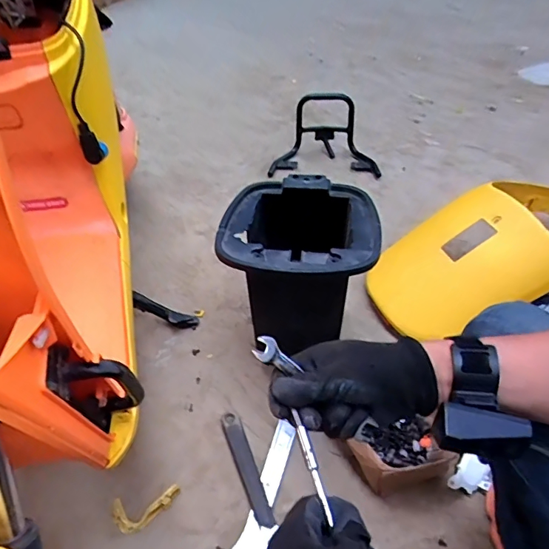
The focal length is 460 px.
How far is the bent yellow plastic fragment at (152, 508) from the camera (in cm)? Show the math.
Opposite edges: (112, 508), (180, 492)
Real span ≈ 11.2 cm
Span in pixels = √((180 − 112)² + (508 − 492)²) = 70 px
Distance = focal length × real span / span in pixels = 460 × 11.2 / 70 = 73.6 cm
